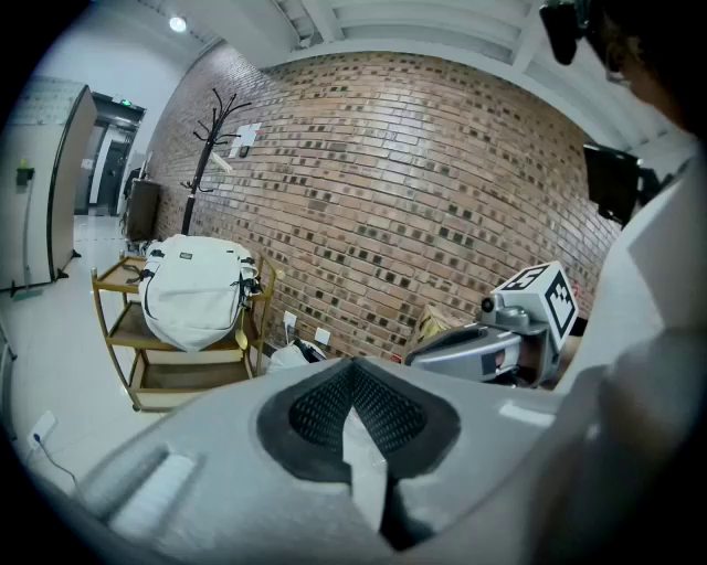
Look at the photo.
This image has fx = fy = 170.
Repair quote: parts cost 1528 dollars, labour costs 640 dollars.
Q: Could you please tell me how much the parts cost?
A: 1528 dollars
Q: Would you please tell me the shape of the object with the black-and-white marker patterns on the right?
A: It is shaped like a cube.
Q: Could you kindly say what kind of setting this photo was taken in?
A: It was taken in an indoor room with a pale, shiny floor.
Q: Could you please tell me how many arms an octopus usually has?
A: Eight arms
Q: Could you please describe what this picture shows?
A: A fisheye view from a gripper shows its dark textured jaws in front, with a white bag on a wheeled-cart-like shelf, a coat rack, a brick wall and another device bearing a black-and-white marker cube in the background.
Q: Please report the distance between the lens and the backpack seen at [197, 290]. Use millimeters.
A: 388 mm
